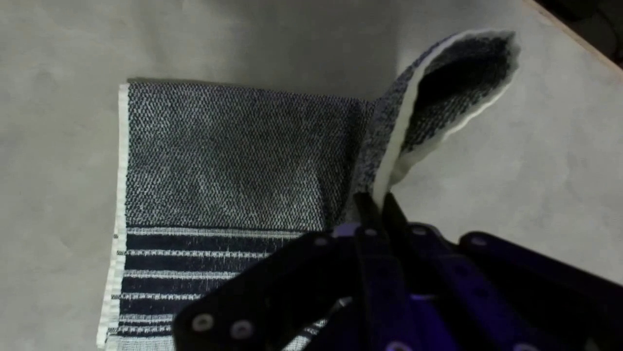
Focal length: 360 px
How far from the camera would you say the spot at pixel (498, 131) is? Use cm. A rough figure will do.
~37 cm
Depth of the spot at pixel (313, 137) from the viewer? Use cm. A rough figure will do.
~34 cm
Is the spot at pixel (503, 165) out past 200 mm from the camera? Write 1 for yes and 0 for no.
1
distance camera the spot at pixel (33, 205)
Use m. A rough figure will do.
~0.31 m
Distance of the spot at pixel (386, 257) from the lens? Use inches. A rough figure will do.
~4 in
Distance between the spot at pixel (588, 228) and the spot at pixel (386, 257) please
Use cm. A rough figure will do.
~39 cm
